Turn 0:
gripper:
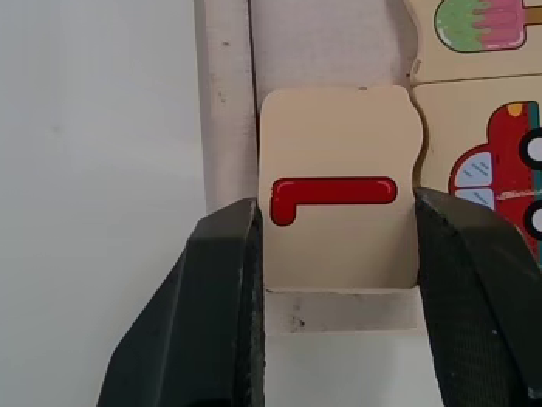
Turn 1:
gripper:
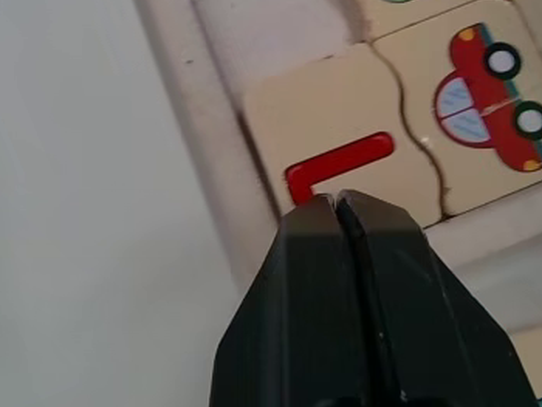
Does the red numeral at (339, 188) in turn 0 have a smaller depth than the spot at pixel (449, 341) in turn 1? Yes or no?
no
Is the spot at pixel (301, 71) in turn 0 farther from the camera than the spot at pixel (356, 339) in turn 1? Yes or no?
yes
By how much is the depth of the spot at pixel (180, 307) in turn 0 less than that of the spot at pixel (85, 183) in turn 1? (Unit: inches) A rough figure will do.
2 inches
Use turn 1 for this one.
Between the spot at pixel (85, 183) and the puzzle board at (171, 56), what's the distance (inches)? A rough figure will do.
1 inch
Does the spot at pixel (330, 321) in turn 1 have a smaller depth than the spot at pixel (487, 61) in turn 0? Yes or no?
yes
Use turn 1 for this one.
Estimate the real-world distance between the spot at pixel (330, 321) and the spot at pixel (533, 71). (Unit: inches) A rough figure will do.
3 inches
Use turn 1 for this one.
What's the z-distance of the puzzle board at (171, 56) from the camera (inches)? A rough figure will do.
5 inches
